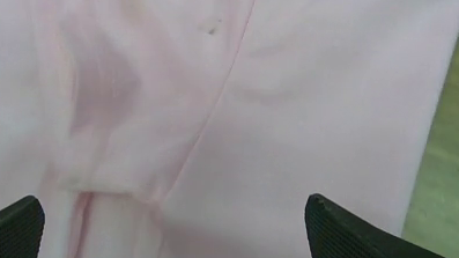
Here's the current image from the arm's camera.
How far apart are the jaw tips and the pink cloth at x=207, y=45? Measure in mm.
=> About 102 mm.
